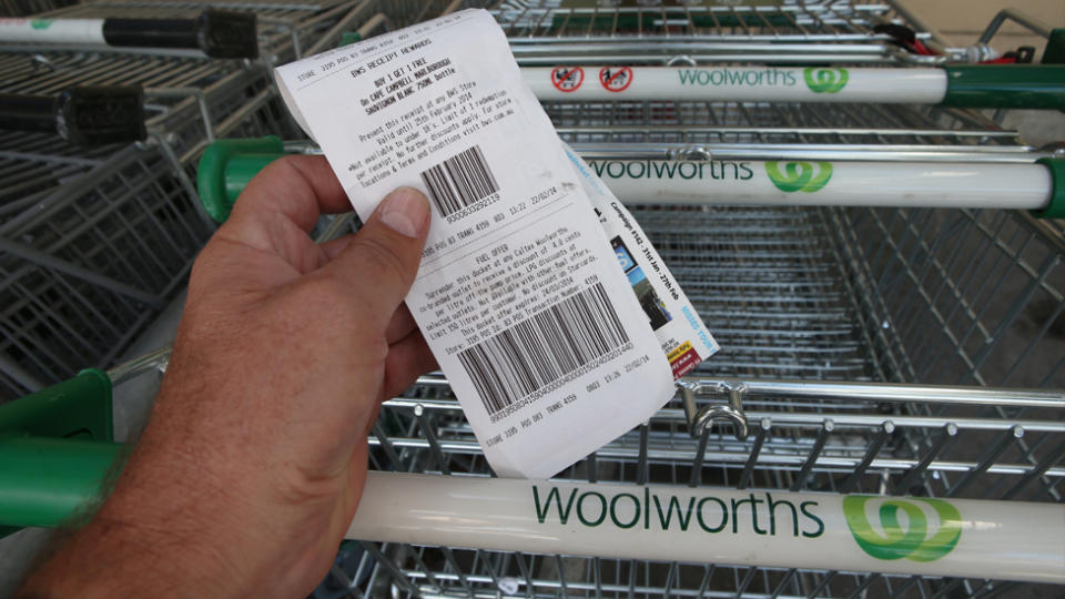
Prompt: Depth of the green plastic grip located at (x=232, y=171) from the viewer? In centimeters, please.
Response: 44.2

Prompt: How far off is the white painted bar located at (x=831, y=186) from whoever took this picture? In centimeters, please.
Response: 47.0

